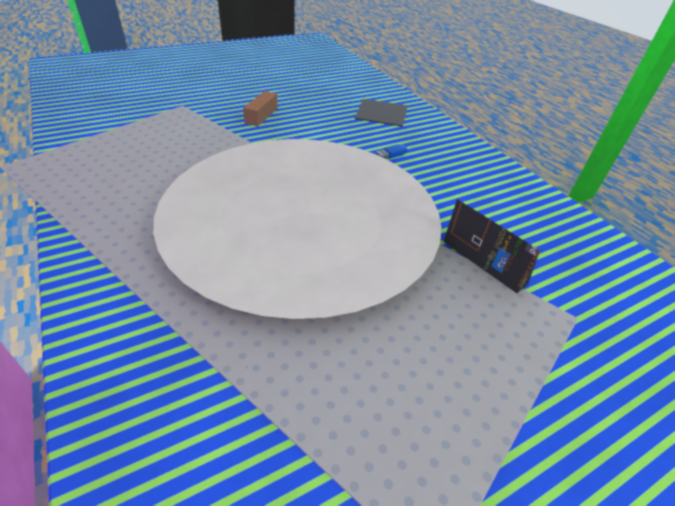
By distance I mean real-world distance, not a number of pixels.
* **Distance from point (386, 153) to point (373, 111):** 12.6 cm
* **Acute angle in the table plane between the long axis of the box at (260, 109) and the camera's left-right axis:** 71°
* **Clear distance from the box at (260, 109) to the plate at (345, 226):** 6.7 cm
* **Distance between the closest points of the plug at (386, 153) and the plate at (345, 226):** 1.8 cm
